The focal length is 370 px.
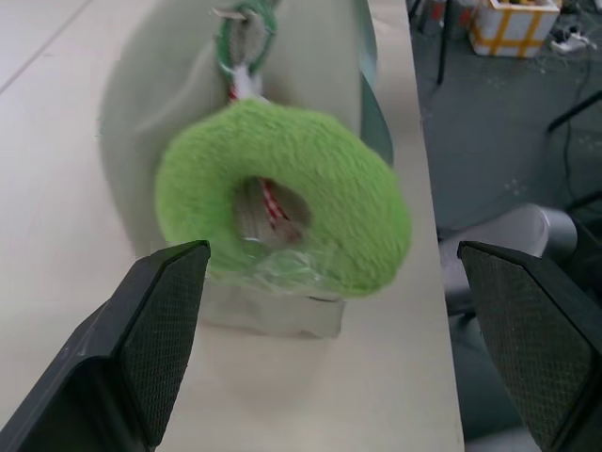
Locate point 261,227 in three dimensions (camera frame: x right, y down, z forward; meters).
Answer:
(-0.013, -0.001, 0.121)

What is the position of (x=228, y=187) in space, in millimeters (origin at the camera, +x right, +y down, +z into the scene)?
(-22, -13, 114)

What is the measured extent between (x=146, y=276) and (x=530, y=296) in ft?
0.248

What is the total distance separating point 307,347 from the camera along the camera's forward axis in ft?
0.676

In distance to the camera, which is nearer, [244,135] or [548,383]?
[548,383]

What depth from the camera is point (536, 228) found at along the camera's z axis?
41.2 centimetres

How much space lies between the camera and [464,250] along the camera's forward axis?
9.6cm

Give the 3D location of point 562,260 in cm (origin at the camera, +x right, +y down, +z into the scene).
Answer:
(28.5, 3.4, 39.9)

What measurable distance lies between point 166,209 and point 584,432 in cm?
11.3

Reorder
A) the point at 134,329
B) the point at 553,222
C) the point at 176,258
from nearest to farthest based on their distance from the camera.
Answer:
1. the point at 134,329
2. the point at 176,258
3. the point at 553,222

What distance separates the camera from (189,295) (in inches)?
3.37

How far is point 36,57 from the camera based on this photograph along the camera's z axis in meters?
0.378

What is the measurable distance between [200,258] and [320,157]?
41mm

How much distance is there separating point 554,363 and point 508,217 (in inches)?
16.94

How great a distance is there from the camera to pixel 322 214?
0.343 feet

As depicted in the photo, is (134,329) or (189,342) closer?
(134,329)

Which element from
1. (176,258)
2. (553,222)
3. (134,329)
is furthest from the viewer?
(553,222)

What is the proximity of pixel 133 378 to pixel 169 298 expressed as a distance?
0.70 inches

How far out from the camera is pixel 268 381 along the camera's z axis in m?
0.194

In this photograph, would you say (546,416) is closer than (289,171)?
Yes

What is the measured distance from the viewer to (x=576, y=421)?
0.062 m

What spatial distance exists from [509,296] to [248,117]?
7.8 cm

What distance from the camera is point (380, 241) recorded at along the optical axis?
102mm
